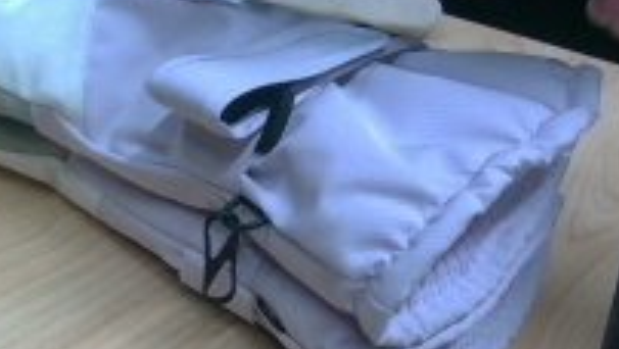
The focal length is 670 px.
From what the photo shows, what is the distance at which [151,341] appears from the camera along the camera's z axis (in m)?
0.178

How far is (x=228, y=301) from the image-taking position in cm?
18.7

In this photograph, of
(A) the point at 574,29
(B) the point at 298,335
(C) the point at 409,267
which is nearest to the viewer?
(C) the point at 409,267

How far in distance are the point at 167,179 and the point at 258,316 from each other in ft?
0.154

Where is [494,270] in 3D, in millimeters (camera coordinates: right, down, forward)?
(46, 25, 175)

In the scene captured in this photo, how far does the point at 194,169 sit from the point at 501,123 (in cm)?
7.7

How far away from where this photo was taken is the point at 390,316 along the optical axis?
0.145m

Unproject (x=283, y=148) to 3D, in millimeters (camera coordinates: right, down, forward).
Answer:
(-7, -6, 162)

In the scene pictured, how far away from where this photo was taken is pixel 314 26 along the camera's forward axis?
7.95 inches

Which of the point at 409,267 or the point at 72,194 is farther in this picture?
the point at 72,194

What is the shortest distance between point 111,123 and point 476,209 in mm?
113

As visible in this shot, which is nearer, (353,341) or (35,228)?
(353,341)

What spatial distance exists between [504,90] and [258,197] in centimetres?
6.7

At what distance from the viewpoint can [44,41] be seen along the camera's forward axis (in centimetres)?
20.8

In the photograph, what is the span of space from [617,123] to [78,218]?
28.1cm

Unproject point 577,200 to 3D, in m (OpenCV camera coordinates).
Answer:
(0.108, 0.012, 0.290)

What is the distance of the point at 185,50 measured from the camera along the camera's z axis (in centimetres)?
20.2

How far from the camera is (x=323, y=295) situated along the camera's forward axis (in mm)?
156

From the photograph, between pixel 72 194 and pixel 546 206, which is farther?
pixel 72 194

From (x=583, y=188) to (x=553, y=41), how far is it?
9.61 inches

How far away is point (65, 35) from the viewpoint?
209 millimetres

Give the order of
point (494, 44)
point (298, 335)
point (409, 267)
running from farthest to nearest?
point (494, 44) → point (298, 335) → point (409, 267)

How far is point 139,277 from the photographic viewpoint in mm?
201
